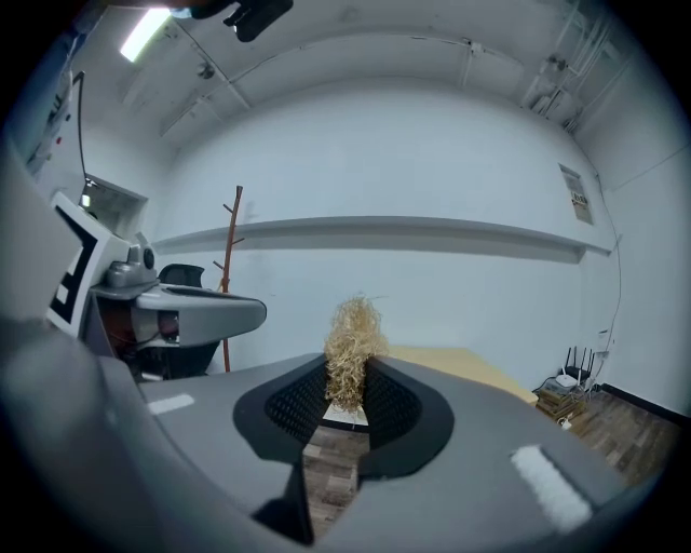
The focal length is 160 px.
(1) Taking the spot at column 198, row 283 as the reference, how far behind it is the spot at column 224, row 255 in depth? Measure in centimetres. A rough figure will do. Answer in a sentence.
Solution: The spot at column 224, row 255 sits 38cm further back.
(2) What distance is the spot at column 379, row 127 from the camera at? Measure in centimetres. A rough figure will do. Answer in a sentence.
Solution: The depth is 87cm.
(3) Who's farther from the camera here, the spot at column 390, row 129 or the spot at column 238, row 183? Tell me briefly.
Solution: Farther: the spot at column 238, row 183
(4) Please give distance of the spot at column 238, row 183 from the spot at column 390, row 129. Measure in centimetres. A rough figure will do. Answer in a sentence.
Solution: My estimate is 120cm.
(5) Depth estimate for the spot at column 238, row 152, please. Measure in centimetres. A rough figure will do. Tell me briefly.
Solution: Looks like 112cm.
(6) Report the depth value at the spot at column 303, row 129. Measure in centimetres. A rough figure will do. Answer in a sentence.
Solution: It's about 99cm away.
